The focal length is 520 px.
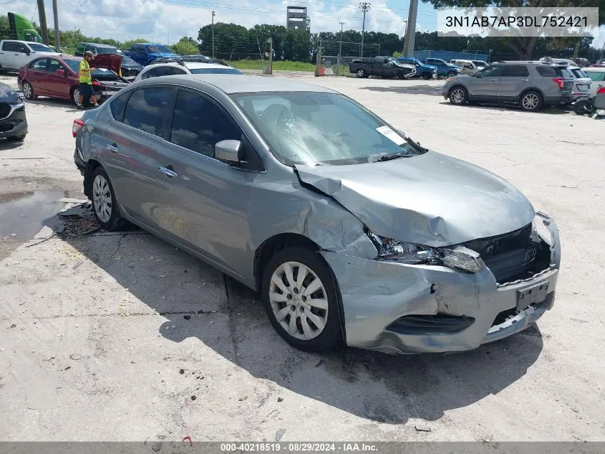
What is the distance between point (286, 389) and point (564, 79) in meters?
19.3

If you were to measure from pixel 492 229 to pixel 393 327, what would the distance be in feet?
2.93

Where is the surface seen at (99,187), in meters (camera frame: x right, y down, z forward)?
(-2.20, -0.43, 5.66)

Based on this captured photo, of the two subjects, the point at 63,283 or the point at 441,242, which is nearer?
the point at 441,242

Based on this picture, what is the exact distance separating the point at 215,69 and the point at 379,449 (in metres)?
11.7

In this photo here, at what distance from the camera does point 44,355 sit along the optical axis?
11.5ft

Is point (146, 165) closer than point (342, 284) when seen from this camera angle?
No

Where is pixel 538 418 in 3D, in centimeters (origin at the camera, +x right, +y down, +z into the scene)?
(138, 112, 305)

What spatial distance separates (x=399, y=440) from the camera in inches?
112

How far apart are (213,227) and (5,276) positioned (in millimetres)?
2072

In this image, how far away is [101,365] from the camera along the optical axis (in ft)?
11.2

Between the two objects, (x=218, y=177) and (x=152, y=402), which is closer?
(x=152, y=402)

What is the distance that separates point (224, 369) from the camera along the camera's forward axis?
3.42m

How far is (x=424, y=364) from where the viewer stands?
3.56 meters

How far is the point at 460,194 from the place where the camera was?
3500 mm

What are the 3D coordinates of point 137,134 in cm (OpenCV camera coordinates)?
(-156, -87, 494)

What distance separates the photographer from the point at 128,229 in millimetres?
5809

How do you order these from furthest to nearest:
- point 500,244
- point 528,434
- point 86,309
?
point 86,309, point 500,244, point 528,434

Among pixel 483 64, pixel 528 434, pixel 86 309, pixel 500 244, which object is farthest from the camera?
pixel 483 64

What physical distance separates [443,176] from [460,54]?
64065 millimetres

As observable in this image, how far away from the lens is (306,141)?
13.0 feet

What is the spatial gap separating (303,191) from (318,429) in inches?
57.6

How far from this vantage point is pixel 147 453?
2695 millimetres
